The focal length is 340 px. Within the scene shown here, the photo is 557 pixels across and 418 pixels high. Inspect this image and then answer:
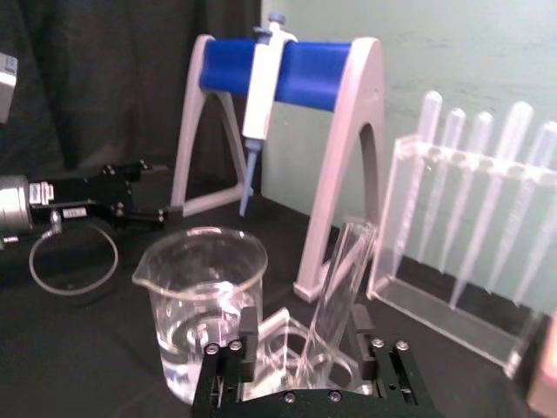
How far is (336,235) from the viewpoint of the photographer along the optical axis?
53.6 cm

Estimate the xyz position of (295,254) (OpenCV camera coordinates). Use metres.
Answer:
(0.025, 0.065, 0.496)

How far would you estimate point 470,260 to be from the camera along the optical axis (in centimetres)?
32.6

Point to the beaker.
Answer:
[204, 288]

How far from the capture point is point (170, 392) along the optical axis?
0.956 ft

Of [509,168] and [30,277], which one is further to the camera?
[30,277]

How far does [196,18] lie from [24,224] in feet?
2.121

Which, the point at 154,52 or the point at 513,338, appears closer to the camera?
the point at 513,338

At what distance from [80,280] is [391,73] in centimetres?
68.1

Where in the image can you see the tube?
(335, 297)

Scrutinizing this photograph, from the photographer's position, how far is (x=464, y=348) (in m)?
0.336

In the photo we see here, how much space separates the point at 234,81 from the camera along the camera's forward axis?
454 millimetres

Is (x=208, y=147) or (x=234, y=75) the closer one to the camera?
(x=234, y=75)

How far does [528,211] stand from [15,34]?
0.988m

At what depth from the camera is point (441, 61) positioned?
64.6cm

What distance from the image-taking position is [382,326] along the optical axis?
0.366 meters

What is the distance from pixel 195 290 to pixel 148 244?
216 millimetres

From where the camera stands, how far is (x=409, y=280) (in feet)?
1.442

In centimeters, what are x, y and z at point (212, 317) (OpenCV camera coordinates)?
(-4.4, 7.3, 23.2)
